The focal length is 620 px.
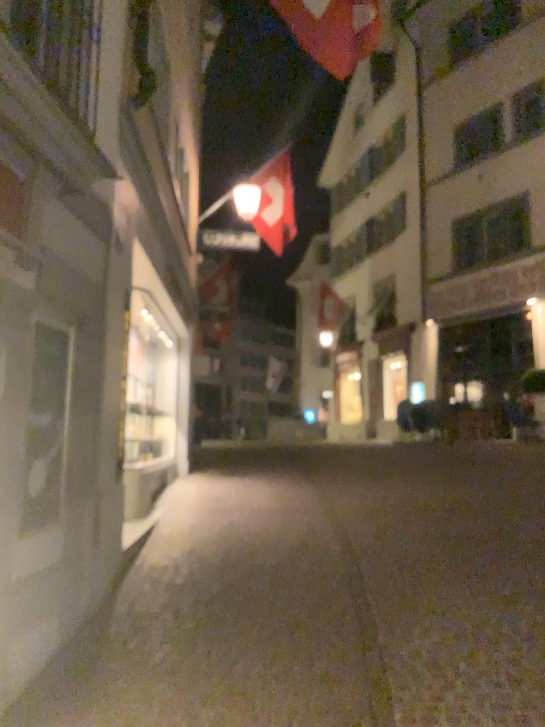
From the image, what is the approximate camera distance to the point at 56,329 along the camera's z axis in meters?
3.22

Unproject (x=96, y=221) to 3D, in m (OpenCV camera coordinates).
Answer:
(-1.08, -0.82, 3.79)

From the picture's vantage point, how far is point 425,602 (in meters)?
4.15

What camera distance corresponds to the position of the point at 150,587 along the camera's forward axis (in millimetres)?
4285

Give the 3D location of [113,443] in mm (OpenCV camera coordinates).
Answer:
(-1084, 600, 4227)

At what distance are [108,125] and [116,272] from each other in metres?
0.94

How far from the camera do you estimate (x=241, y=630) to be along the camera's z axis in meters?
3.65

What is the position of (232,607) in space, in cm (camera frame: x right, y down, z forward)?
(-25, 163, 397)

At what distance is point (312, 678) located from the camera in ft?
10.4

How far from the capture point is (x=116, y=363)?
4.27 meters

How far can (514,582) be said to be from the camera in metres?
4.40

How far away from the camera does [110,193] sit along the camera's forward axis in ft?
12.9

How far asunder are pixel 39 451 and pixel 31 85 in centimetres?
169

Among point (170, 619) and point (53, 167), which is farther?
point (170, 619)

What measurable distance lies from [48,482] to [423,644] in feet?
7.50

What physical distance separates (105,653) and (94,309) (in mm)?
1953

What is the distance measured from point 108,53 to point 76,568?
3085 mm

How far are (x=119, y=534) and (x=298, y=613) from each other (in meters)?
1.39

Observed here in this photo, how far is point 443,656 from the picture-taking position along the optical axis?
3383 mm
